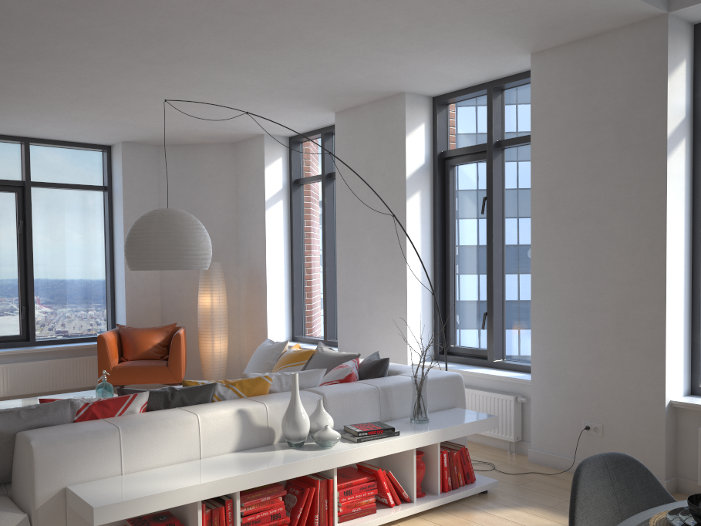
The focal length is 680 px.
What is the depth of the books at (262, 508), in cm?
347.4
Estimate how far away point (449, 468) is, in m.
4.279
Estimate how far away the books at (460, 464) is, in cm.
438.6
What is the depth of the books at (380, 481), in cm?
397.8
